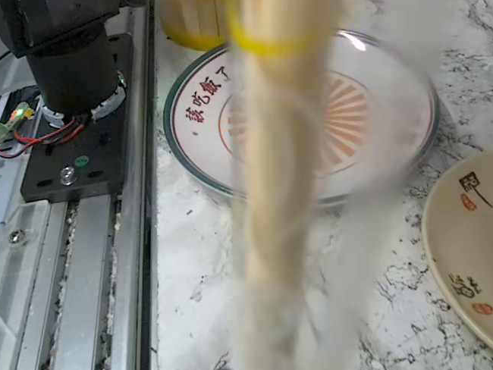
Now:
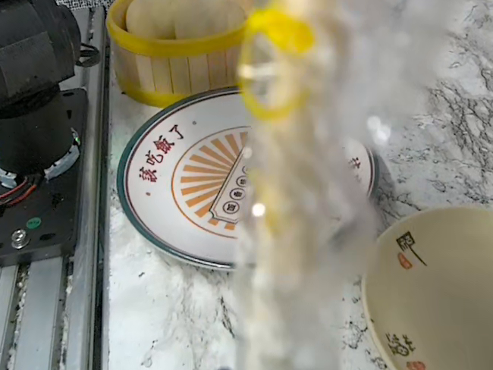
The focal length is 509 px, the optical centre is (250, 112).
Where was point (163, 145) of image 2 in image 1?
[209, 86]
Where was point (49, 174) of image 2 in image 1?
[96, 115]
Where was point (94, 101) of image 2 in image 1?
[139, 46]
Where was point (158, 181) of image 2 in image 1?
[205, 121]
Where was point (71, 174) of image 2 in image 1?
[118, 116]
